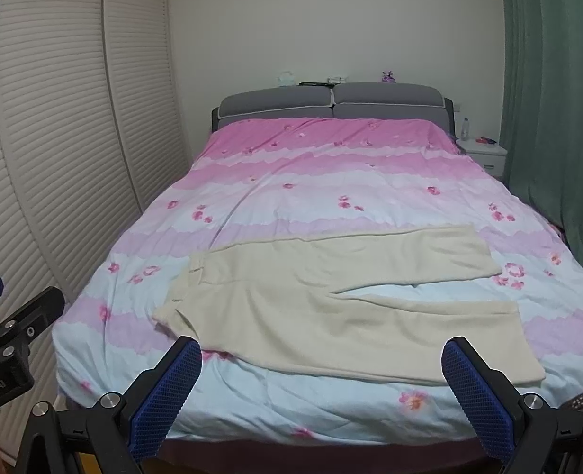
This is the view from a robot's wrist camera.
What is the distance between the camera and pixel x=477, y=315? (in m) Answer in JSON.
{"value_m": 0.56}

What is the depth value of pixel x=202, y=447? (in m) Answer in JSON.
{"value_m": 0.53}

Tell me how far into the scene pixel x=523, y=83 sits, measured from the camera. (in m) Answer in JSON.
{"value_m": 1.45}

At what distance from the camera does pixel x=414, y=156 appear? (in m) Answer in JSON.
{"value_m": 1.36}

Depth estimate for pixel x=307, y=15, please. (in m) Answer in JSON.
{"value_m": 1.90}

